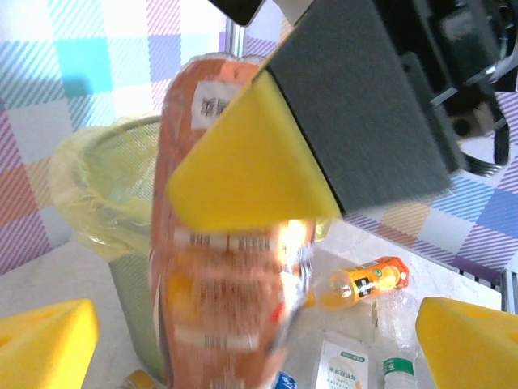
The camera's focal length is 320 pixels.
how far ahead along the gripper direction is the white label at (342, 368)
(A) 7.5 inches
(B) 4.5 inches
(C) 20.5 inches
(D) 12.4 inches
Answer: (A)
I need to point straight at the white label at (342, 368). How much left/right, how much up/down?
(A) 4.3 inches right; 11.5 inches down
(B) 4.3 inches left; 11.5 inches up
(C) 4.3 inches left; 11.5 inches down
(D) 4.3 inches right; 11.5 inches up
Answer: (A)
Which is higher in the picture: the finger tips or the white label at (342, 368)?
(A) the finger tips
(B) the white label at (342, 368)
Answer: (A)
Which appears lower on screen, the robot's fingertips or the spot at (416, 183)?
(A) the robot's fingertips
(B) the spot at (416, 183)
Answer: (A)
